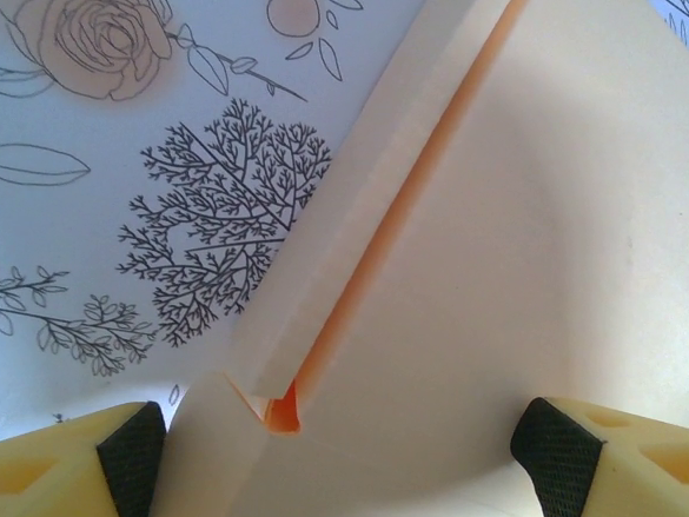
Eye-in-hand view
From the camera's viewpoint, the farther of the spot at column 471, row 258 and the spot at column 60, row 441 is the spot at column 471, row 258.
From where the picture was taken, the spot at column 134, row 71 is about 9.8 centimeters away.
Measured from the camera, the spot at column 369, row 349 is 9.0 centimeters away.
